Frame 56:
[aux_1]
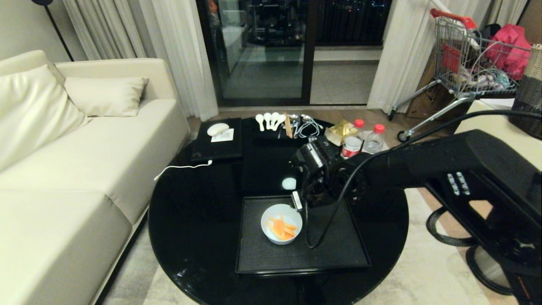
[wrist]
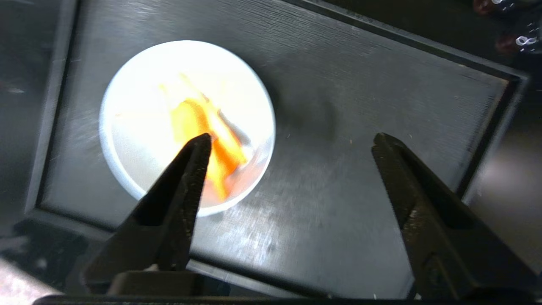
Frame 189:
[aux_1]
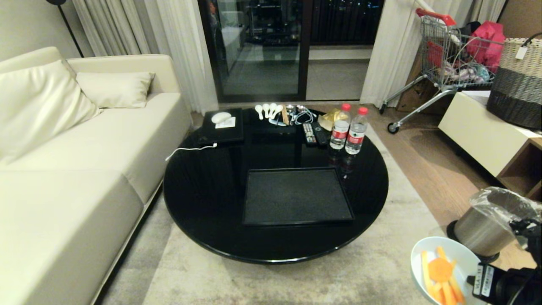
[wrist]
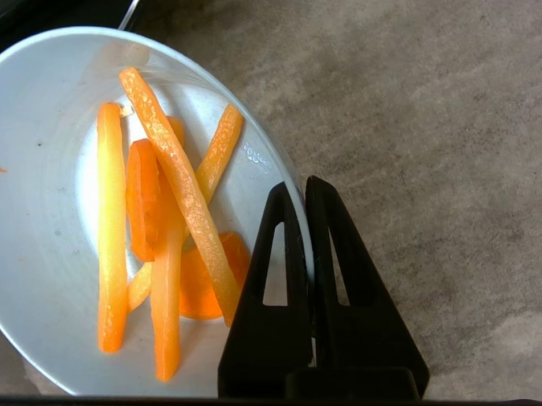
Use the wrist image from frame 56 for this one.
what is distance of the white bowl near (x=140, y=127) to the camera 21 centimetres
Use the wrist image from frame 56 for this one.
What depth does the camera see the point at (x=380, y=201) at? 23 centimetres
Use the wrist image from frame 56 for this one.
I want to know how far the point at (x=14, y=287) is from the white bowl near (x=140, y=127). 20 centimetres
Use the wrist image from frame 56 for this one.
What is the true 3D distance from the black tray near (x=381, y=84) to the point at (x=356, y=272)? 16 centimetres
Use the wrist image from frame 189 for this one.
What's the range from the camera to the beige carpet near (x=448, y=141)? 67 centimetres
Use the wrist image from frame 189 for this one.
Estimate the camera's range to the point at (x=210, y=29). 75 centimetres
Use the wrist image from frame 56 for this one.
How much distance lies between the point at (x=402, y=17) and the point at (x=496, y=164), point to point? 15 centimetres
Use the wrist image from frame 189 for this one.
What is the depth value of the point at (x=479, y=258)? 68 centimetres
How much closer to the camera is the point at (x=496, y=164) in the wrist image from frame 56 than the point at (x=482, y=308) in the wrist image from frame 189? 46 centimetres
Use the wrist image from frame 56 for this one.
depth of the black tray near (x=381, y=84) 22 centimetres
